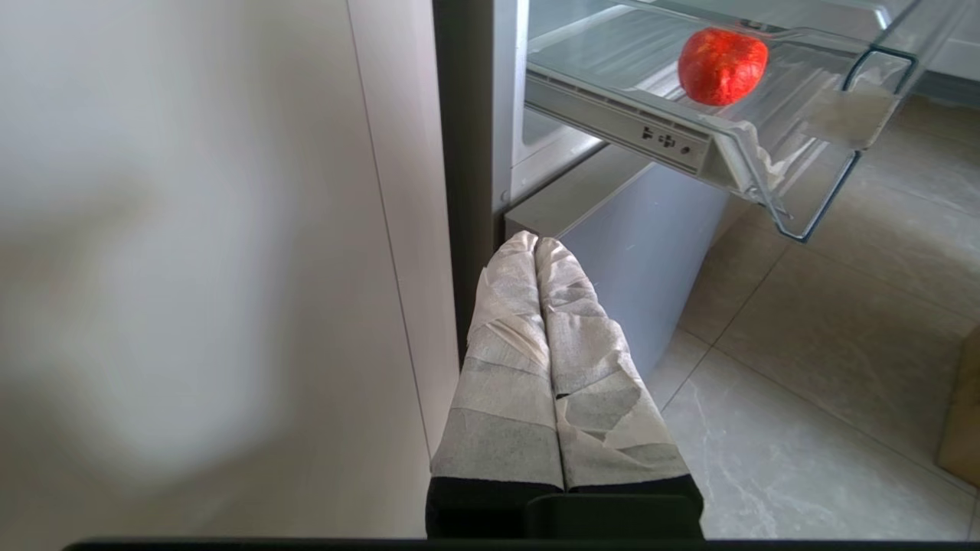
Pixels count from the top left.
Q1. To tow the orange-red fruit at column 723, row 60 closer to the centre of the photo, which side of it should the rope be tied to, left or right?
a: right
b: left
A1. b: left

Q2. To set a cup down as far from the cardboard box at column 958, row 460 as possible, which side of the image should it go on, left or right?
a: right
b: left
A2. b: left

